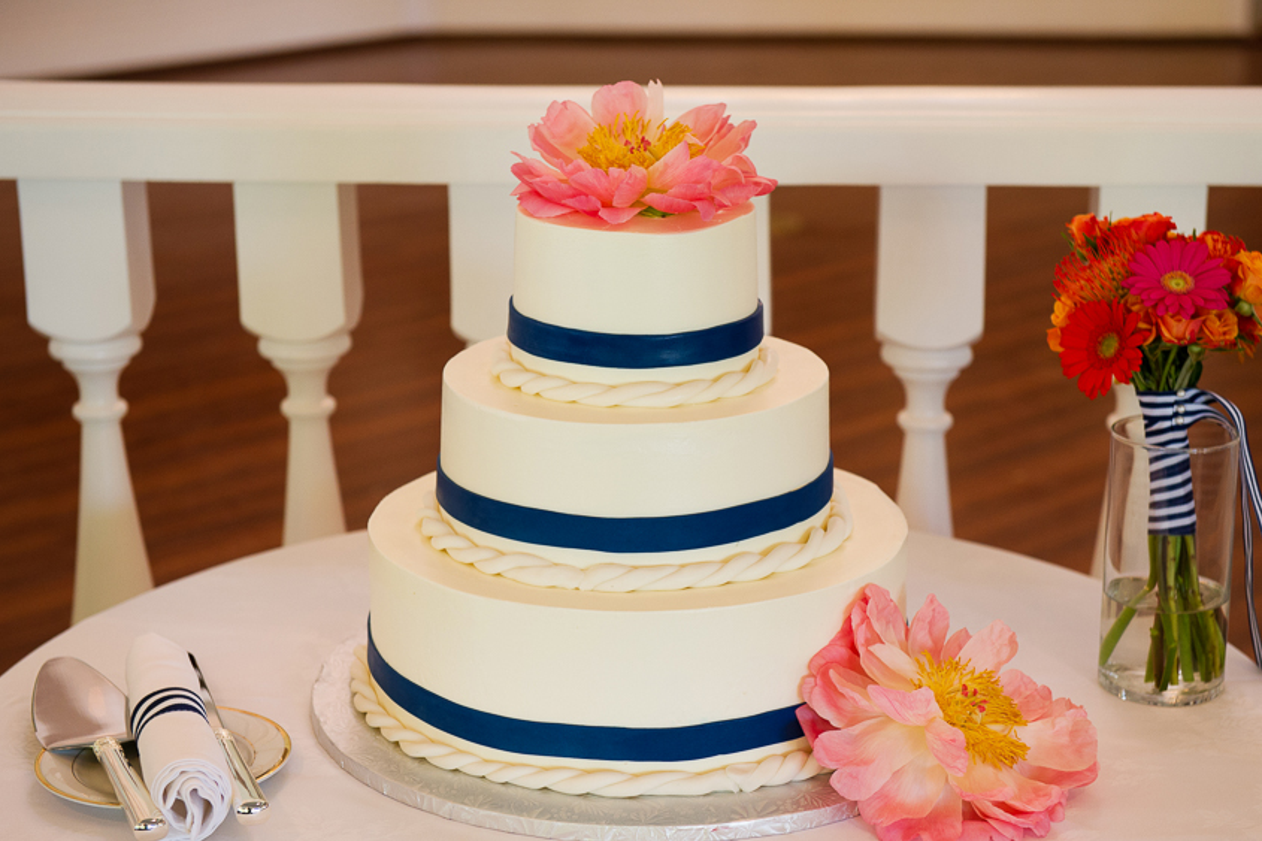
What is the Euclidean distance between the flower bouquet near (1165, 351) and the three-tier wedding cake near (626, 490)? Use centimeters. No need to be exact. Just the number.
35
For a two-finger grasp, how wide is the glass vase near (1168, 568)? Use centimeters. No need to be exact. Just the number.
8
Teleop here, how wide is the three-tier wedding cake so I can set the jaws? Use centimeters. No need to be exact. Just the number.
30
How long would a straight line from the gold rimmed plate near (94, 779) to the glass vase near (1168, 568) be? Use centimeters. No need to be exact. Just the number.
67
